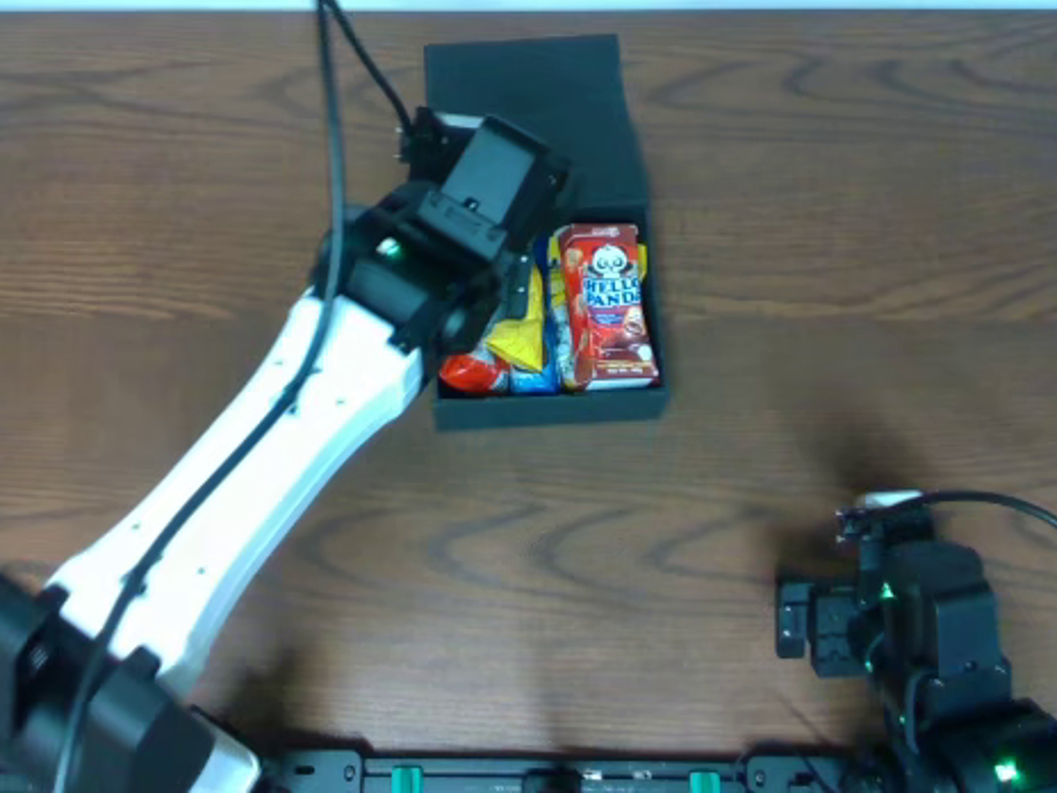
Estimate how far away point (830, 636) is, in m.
0.735
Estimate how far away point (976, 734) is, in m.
0.580
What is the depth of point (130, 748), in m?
0.396
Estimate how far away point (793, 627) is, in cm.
75.5
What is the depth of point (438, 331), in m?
0.499
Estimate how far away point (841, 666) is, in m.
0.742
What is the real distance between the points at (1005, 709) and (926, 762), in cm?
6.8
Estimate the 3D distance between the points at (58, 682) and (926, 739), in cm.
46.9
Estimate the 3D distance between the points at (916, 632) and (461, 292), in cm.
35.0
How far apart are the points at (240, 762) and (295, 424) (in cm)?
30.6
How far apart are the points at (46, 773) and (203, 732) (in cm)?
6.6
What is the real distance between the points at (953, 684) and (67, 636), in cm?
48.3
